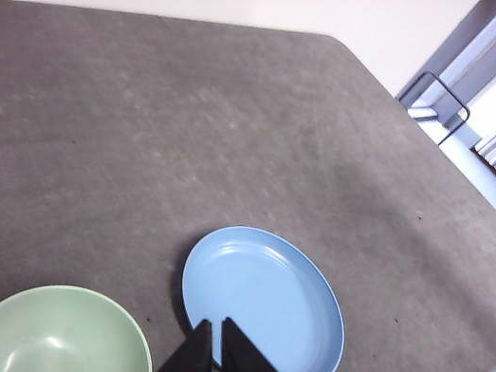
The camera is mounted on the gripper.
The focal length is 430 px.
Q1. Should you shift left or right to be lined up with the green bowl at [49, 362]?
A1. left

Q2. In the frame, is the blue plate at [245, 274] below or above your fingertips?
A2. above

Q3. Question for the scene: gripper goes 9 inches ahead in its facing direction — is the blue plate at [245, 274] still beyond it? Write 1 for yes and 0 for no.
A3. 1

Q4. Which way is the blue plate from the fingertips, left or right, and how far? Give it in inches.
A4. right: 1.2 inches

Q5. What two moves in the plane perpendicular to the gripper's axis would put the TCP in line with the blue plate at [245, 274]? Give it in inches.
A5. right: 1.2 inches, down: 6.2 inches

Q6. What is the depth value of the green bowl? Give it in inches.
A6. around 14.3 inches

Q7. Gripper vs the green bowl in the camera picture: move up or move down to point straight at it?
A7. down

